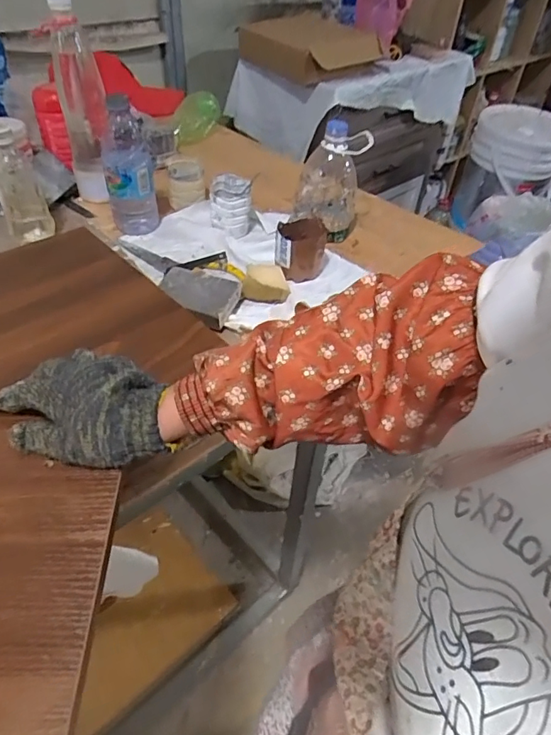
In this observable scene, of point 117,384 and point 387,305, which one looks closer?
point 387,305

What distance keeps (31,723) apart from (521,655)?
253 millimetres

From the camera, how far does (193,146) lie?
102.7 centimetres

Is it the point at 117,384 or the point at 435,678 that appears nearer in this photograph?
the point at 435,678

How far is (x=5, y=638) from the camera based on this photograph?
292mm

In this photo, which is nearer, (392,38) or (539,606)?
(539,606)

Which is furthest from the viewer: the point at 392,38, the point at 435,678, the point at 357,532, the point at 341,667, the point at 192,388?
the point at 392,38

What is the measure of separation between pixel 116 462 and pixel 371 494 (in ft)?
3.673

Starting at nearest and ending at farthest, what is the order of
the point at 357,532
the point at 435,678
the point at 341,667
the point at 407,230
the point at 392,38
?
the point at 435,678
the point at 341,667
the point at 407,230
the point at 357,532
the point at 392,38

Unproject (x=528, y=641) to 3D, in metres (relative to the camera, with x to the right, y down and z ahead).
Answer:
(0.099, 0.107, 0.192)

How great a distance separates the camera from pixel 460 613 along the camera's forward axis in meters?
0.218

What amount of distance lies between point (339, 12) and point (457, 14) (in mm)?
479

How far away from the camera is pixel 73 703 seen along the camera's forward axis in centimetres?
27.2

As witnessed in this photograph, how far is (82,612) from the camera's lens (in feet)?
0.998

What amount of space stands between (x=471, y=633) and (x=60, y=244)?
0.603 meters

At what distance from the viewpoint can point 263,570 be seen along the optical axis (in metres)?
1.200

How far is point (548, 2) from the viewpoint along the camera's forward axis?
2.049m

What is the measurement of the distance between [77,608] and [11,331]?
1.032ft

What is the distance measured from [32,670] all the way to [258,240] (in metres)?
0.622

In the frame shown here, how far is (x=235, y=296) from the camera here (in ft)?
2.025

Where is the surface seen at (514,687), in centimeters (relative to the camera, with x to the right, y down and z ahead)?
(9.2, 12.4, 19.0)

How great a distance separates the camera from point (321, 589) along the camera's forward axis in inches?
46.08

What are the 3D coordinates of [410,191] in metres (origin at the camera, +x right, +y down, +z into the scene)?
(0.516, -0.673, 1.875)
